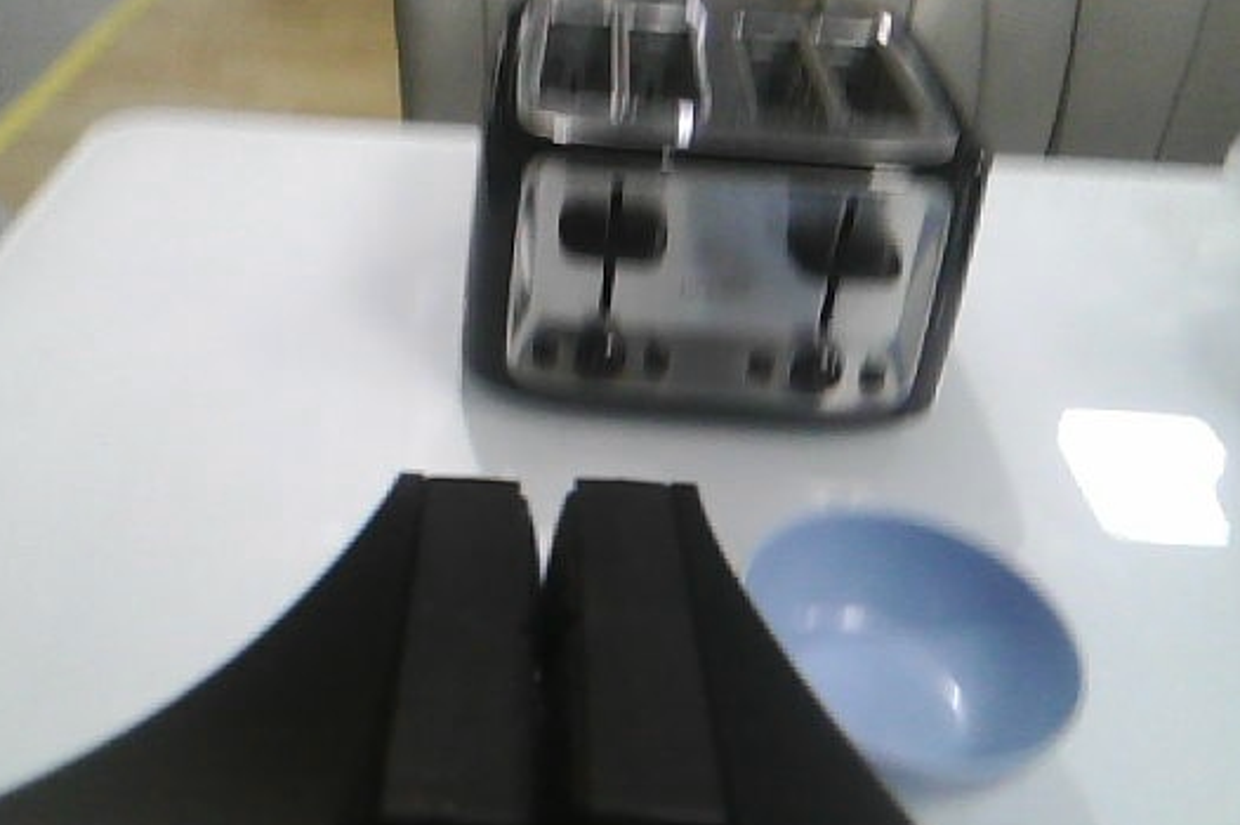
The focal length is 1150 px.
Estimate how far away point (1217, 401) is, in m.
0.699
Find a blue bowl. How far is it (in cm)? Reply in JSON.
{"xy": [932, 651], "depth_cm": 51.2}
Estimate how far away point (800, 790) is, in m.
0.074
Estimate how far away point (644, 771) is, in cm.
7.5
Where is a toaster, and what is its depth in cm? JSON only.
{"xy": [727, 203], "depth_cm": 57.0}
